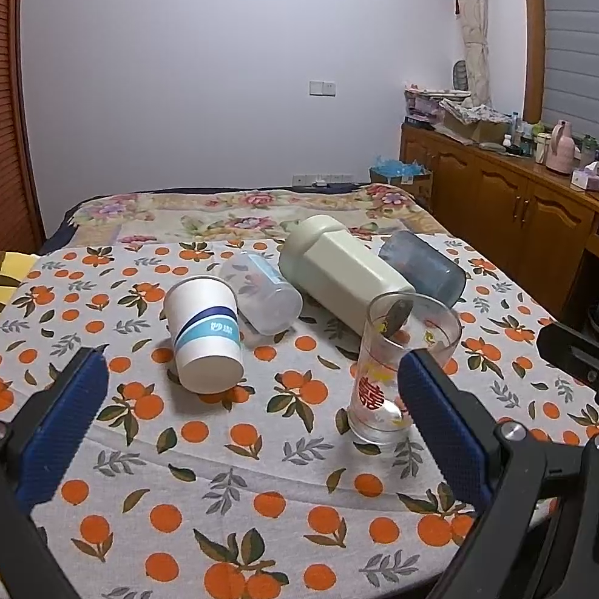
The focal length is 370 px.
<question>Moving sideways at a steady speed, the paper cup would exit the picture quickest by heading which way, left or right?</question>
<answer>left</answer>
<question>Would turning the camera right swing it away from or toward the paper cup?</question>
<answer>away from</answer>
